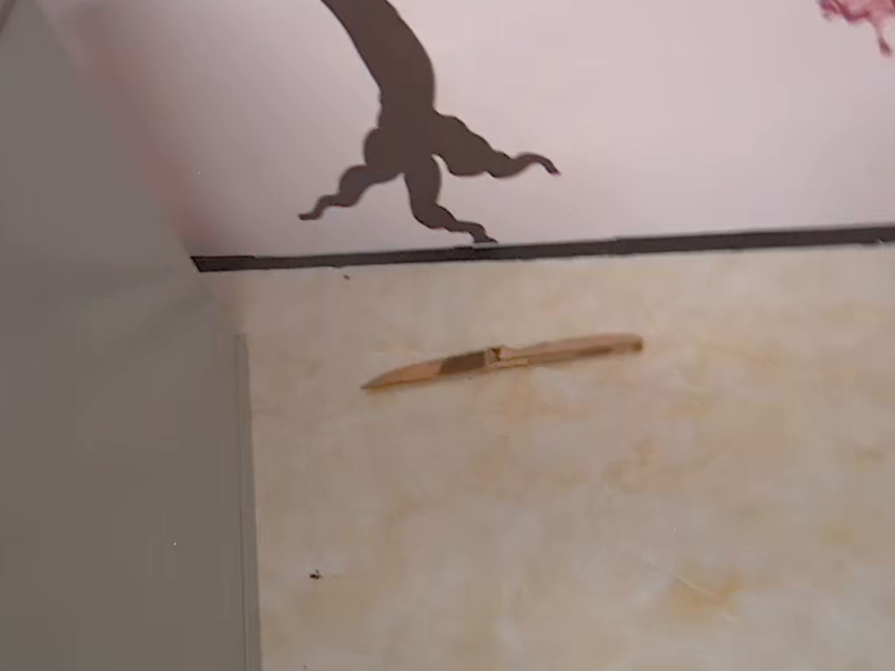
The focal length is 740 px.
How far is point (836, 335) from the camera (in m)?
0.51
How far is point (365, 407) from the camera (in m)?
0.60
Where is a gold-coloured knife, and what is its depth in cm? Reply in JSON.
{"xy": [597, 345], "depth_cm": 55.9}
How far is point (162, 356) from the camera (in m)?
0.49
